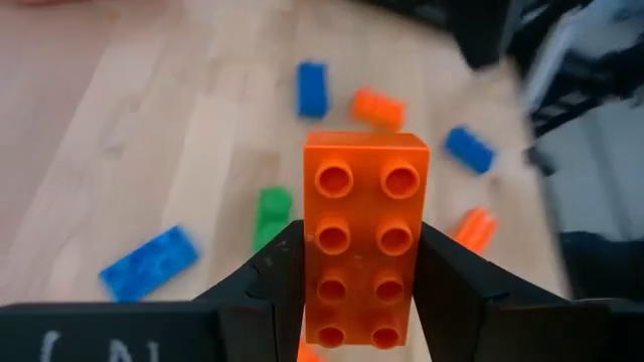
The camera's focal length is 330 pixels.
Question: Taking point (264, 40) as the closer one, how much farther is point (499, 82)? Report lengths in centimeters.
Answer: That's about 13.1 centimetres.

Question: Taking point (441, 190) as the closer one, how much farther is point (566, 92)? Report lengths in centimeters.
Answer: That's about 22.5 centimetres.

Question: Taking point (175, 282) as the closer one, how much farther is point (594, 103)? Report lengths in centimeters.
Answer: That's about 37.9 centimetres.

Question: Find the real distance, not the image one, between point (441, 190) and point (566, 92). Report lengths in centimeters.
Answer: I'd say 43.3 centimetres.

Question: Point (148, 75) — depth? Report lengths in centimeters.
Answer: It's about 32.0 centimetres away.

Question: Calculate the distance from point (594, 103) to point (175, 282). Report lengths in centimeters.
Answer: I'd say 79.2 centimetres.

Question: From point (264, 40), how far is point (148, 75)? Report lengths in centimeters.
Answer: approx 13.8 centimetres

